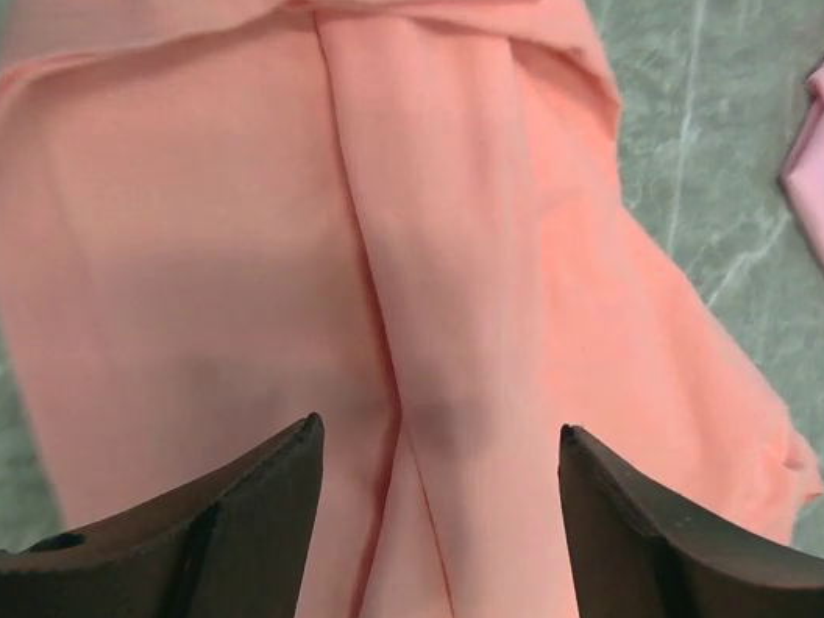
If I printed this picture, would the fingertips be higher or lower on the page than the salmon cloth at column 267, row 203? lower
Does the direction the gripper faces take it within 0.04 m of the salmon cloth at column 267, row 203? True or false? false
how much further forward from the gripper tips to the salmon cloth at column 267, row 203 3.4 in
